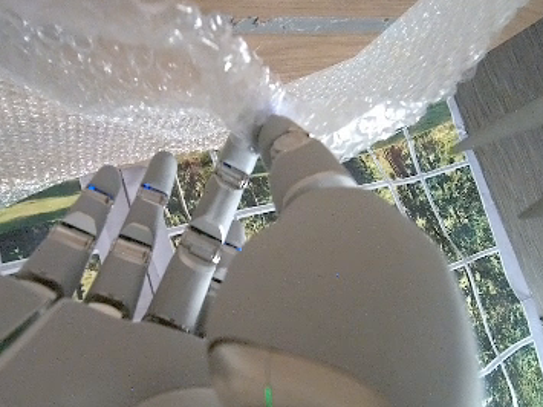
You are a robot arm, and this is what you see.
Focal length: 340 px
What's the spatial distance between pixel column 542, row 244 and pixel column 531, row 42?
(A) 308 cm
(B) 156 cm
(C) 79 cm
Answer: C
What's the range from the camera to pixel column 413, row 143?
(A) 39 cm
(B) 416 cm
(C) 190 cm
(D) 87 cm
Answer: D
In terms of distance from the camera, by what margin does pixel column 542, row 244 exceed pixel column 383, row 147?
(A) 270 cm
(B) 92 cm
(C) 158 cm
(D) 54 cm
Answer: B
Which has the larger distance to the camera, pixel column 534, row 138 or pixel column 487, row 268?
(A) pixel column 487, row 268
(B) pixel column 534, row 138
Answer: B
